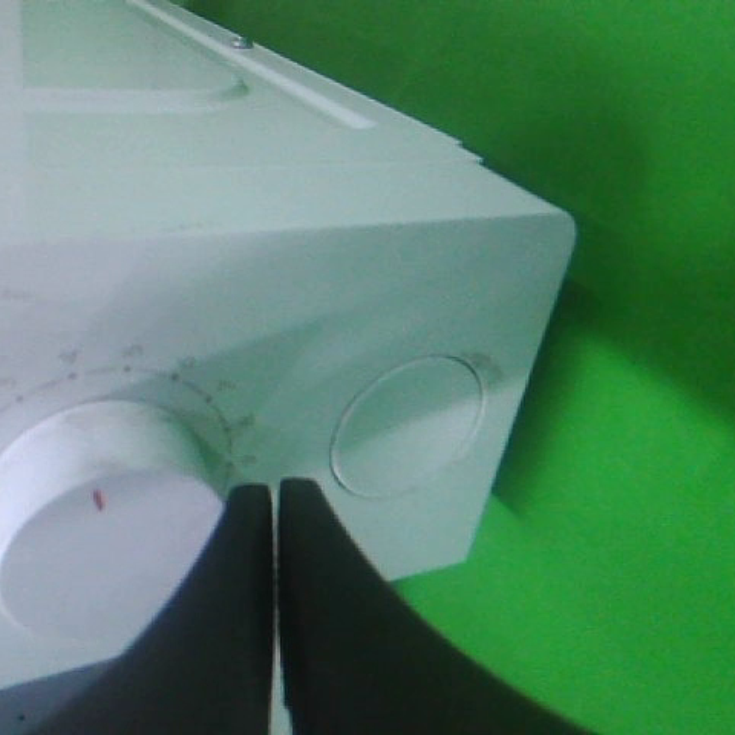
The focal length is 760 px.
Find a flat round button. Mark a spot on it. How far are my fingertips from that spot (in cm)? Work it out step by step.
Where the fingertips would meet: pixel (257, 539), depth ~ 12.0 cm
Flat round button: pixel (409, 427), depth ~ 14.6 cm
Ahead = object depth - fingertip depth = 14.6 - 12.0 = 2.6 cm
Right of the fingertips ~ 2.9 cm
Down from the fingertips ~ -1.5 cm
Distance = sqrt(ahead**2 + right**2 + down**2) = sqrt(2.6**2 + 2.9**2 + (-1.5)**2) = 4.2 cm
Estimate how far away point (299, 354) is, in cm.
12.8
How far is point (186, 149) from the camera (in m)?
0.146
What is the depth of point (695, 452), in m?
0.140
